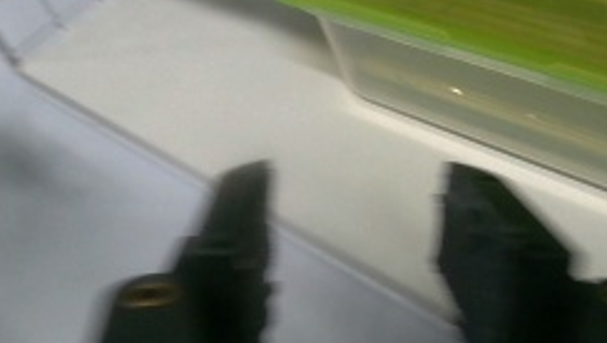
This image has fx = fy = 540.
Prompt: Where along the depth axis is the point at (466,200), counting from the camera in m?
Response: 0.094 m.

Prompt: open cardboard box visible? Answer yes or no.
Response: No.

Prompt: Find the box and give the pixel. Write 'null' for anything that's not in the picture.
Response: (575,36)

